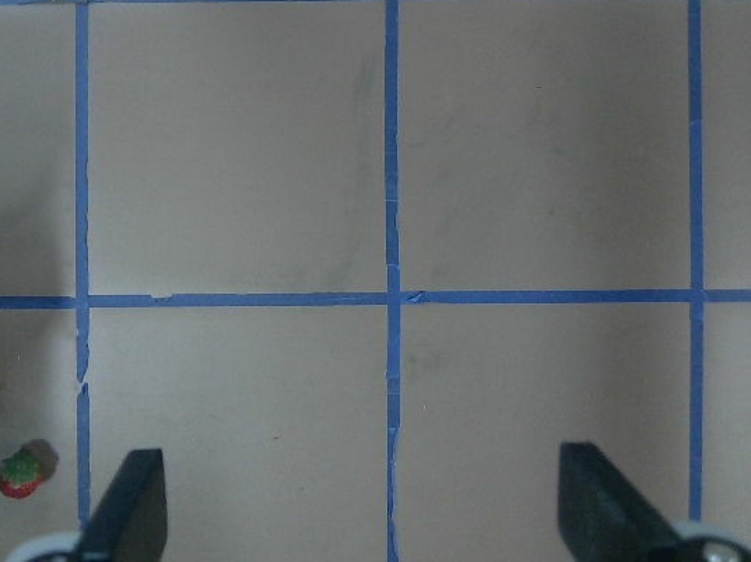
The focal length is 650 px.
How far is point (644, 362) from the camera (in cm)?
50.4
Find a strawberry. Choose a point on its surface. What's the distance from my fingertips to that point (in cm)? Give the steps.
Where the fingertips would meet: pixel (357, 462), depth: about 16.0 cm
Strawberry: pixel (18, 471), depth: about 48.2 cm
Ahead = object depth - fingertip depth = 48.2 - 16.0 = 32.2 cm
Right of the fingertips: about -22.8 cm
Down from the fingertips: about 12.4 cm
Distance = sqrt(ahead^2 + right^2 + down^2) = sqrt(32.2^2 + (-22.8)^2 + 12.4^2) = 41.4 cm
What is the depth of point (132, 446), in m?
0.508
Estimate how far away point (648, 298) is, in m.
0.503
